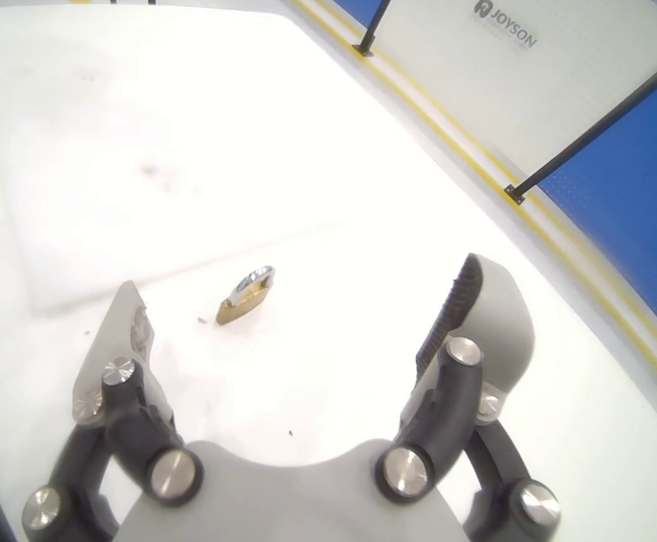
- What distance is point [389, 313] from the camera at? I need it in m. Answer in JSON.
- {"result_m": 0.316}
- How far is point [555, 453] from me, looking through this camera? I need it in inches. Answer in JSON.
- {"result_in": 12.5}
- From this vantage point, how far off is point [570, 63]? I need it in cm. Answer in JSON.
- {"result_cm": 158.4}
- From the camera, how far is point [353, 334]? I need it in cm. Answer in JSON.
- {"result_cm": 28.5}
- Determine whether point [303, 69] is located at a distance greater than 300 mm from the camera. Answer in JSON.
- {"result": true}
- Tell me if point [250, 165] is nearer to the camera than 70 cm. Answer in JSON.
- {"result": true}
